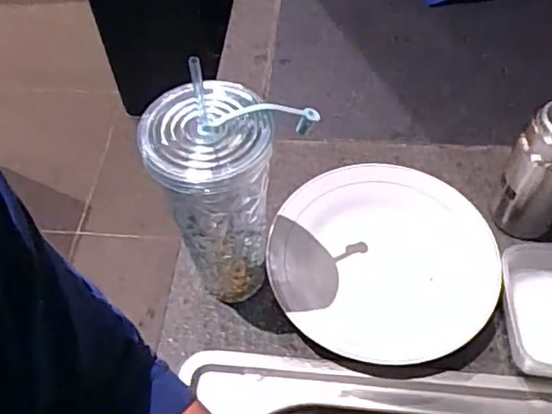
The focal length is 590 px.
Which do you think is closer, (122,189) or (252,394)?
(252,394)

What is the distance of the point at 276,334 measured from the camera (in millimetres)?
588

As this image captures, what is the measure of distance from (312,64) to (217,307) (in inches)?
14.71

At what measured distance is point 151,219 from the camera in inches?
65.92

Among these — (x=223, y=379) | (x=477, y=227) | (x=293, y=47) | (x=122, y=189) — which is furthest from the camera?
(x=122, y=189)

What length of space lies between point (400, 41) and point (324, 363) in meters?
0.494

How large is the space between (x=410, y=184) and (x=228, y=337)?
0.255m

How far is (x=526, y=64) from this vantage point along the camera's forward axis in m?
0.792

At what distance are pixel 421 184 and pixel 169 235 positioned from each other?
43.09 inches

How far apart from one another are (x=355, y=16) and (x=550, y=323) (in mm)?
518

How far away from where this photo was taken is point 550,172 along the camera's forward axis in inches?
21.90

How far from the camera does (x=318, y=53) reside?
2.697ft

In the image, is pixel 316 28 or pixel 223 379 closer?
pixel 223 379

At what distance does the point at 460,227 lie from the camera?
616 mm

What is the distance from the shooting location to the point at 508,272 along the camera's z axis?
1.843 ft

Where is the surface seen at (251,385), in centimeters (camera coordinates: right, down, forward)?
(-2.3, 16.7, 55.3)

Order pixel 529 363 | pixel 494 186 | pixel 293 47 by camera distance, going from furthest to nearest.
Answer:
1. pixel 293 47
2. pixel 494 186
3. pixel 529 363

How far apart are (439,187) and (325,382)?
242 mm

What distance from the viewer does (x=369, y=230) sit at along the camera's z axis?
63.4cm

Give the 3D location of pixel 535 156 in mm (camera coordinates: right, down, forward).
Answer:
(246, -48, 562)

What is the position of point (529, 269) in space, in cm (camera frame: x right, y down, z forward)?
(24.2, 6.0, 56.8)

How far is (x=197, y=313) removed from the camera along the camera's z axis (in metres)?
0.601

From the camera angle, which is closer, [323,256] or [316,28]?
[323,256]
